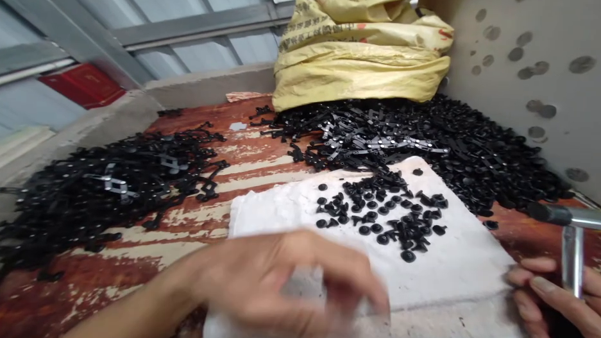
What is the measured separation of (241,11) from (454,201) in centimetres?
88.4

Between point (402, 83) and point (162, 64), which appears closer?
point (402, 83)

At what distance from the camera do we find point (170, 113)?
76.1 centimetres

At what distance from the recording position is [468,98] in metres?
0.387

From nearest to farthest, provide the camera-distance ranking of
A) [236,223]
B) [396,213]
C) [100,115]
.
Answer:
1. [396,213]
2. [236,223]
3. [100,115]

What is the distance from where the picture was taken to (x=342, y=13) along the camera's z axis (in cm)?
36.7

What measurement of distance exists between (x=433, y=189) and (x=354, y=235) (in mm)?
153

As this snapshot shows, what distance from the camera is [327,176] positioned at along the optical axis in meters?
0.362

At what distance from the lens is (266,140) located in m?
0.525

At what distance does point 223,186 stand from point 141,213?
0.156m

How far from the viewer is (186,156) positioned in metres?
0.529

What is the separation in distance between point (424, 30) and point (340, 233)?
51.4 cm

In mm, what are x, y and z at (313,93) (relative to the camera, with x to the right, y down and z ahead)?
(32, -232, 435)

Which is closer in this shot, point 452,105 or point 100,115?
point 452,105

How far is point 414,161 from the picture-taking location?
13.20 inches

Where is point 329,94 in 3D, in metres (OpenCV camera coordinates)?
(0.065, -0.215, 0.409)

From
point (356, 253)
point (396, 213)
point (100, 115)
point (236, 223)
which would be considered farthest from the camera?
point (100, 115)

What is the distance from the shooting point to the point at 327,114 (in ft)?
1.335

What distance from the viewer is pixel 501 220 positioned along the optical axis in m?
0.263

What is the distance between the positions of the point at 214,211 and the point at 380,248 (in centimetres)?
29.2

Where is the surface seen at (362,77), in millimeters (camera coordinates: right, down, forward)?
(130, -253, 374)

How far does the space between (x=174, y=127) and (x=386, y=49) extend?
679 mm

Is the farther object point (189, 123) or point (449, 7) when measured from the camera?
point (189, 123)
